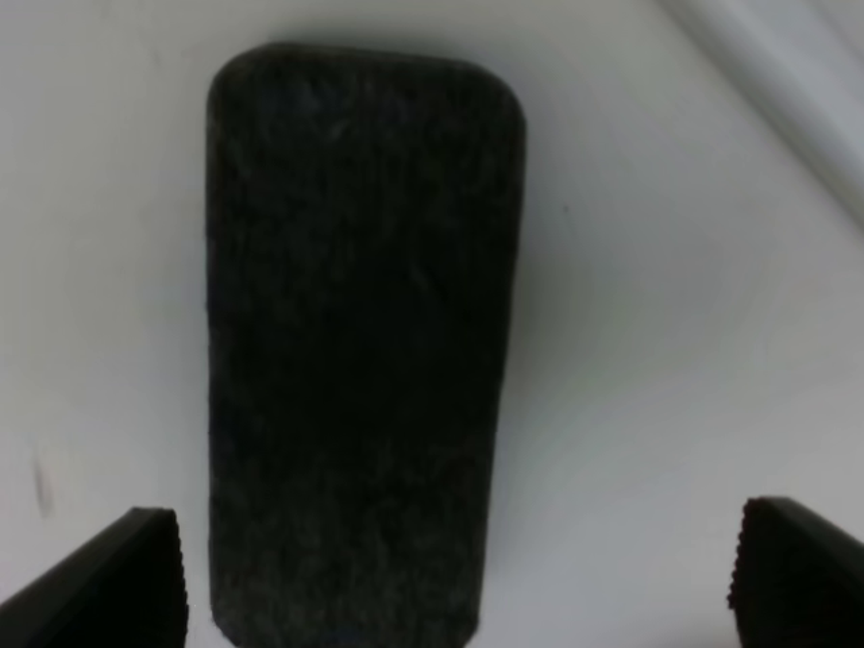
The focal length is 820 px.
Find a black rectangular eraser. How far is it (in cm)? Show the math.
Position in the image: (365, 172)
Edges: (211, 345), (506, 351)
Span in the image = √((506 - 211)² + (351 - 345)²) = 295 px
True span ≈ 5.1 cm
Distance from the camera = focal length × true span / span in the image = 820 × 5.1 / 295 = 14.2 cm
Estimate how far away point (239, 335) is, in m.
0.139
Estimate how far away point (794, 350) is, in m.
0.168
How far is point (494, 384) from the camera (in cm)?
14.5
